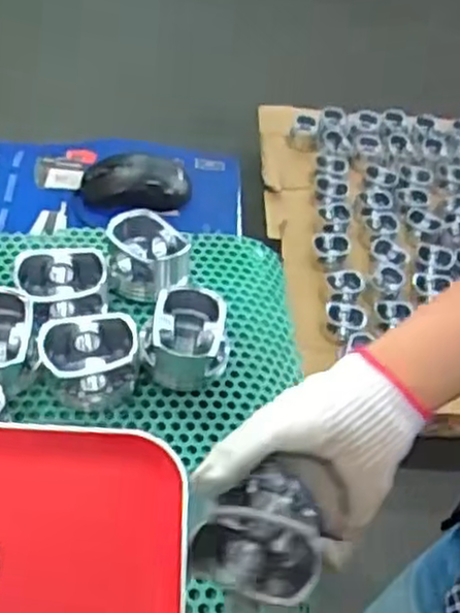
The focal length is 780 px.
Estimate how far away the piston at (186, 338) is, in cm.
64.0
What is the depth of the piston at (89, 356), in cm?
62.0
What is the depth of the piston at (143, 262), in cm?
68.7
